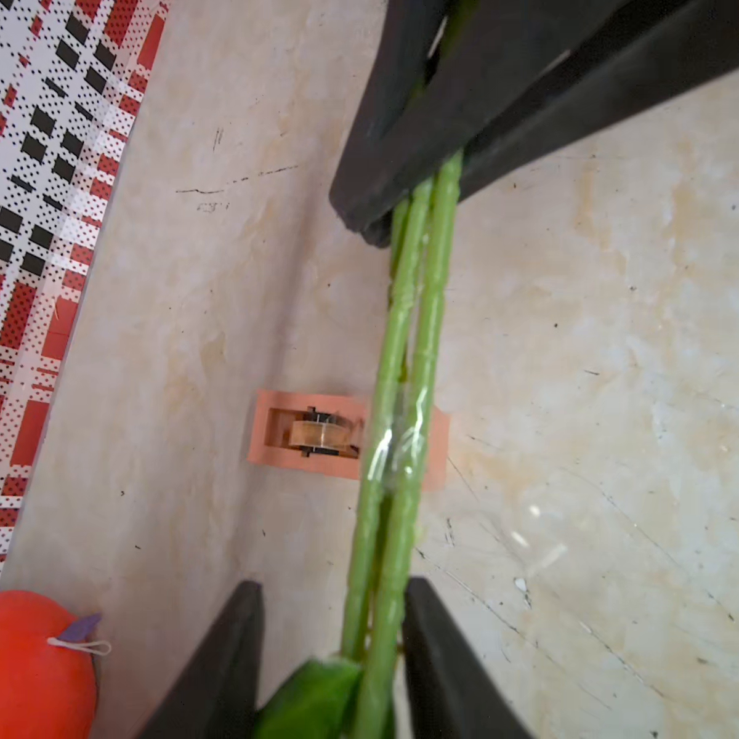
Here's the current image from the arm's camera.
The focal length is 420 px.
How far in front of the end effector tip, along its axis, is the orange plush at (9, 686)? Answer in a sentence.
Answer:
It's 9.2 cm.
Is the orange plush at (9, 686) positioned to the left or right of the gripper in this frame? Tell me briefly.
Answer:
Left, that's it.
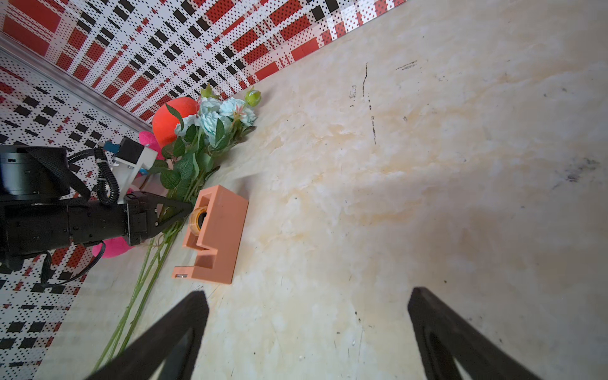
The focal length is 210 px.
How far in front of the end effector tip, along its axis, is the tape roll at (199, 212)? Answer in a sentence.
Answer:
It's 17.3 cm.
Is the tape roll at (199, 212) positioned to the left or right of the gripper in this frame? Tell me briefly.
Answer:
Left, that's it.
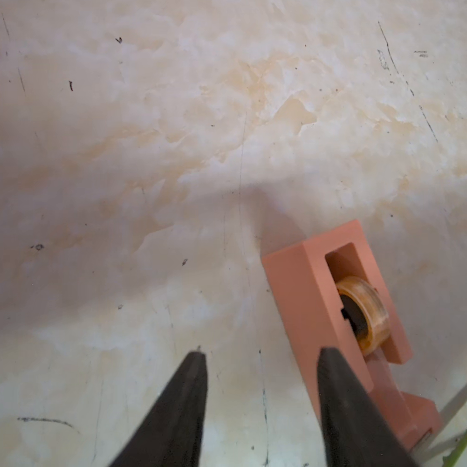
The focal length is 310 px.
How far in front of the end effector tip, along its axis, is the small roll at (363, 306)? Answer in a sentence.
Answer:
It's 5.8 cm.
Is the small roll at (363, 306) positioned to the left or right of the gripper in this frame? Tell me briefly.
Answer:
Right, that's it.
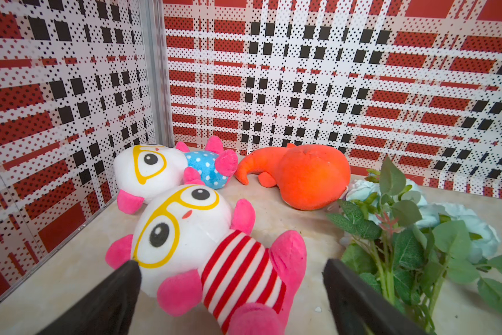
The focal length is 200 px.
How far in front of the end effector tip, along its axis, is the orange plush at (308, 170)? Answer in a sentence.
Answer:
It's 20.9 cm.
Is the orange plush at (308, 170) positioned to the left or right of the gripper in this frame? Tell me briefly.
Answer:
Right, that's it.
